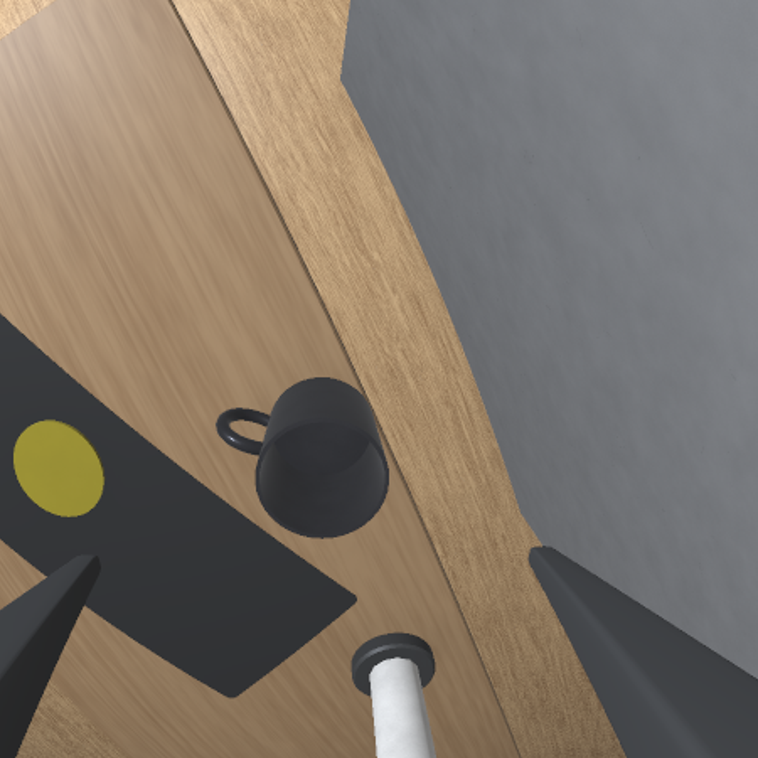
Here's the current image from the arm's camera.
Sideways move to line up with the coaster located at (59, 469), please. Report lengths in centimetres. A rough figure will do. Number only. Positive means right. -23
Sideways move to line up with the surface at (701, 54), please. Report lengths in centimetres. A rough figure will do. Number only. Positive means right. +18
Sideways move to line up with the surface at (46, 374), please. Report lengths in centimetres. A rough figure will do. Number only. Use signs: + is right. -24
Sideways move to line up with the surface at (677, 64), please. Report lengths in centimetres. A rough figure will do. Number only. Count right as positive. +18
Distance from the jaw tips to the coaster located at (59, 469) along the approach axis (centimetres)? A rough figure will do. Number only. 33
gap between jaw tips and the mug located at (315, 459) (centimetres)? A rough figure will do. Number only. 35
